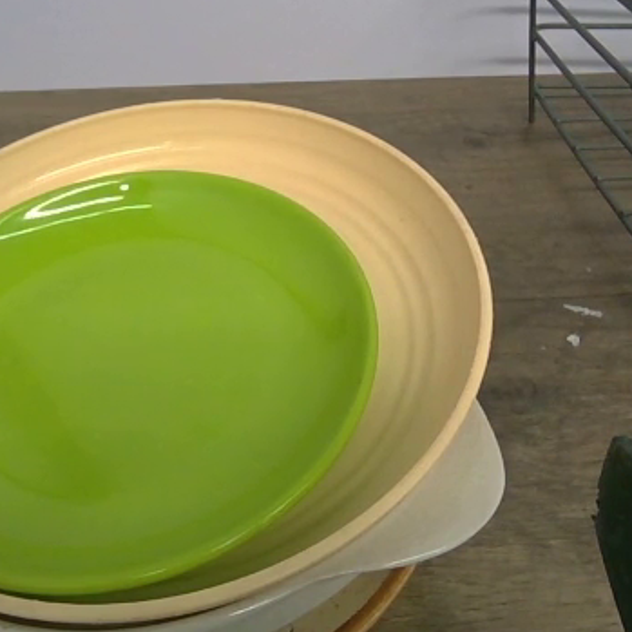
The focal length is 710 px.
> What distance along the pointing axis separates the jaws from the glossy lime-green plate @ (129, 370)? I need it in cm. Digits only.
10.7
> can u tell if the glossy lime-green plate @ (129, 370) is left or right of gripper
left
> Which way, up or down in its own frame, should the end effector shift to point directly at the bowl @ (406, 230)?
down
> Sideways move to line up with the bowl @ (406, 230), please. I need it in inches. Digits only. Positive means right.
1.9
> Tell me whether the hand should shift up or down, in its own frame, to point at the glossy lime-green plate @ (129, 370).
down
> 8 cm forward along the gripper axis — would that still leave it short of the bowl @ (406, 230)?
Yes.
